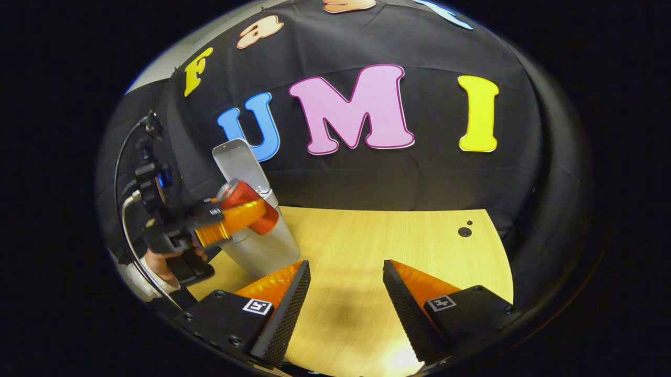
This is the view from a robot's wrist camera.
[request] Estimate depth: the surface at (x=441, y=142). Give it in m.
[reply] 0.444 metres.
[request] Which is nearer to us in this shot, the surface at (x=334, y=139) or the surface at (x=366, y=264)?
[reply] The surface at (x=366, y=264).
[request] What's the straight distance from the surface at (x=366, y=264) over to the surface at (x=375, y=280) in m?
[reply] 0.075 metres.
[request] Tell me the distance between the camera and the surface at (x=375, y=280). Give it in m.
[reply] 0.425 metres.
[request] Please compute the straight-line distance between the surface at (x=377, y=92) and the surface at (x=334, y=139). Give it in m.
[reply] 0.240 metres.
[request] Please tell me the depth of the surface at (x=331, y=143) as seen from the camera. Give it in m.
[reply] 0.577 metres.
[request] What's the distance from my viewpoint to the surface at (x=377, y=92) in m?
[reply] 0.407 metres.
